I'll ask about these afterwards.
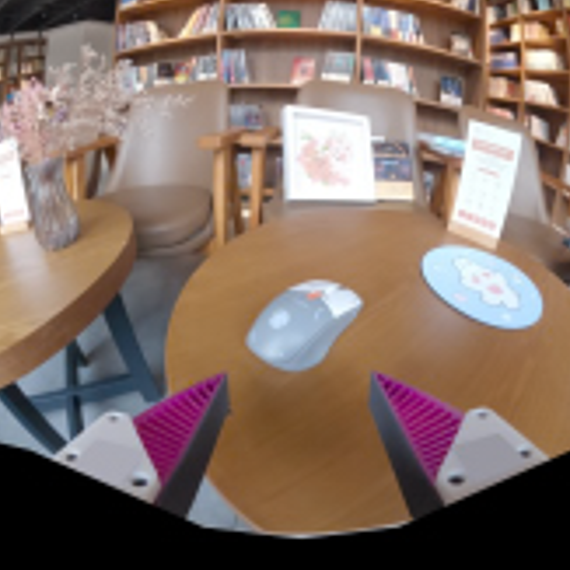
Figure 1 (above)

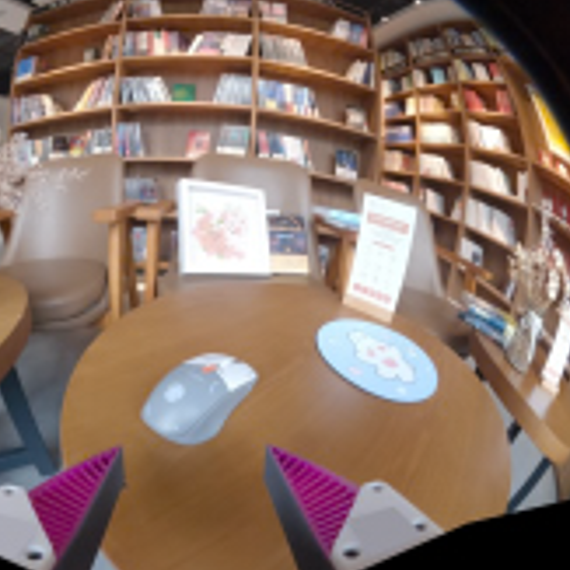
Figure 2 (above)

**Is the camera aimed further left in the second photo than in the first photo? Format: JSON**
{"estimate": "no"}

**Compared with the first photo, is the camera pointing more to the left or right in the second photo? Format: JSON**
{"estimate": "right"}

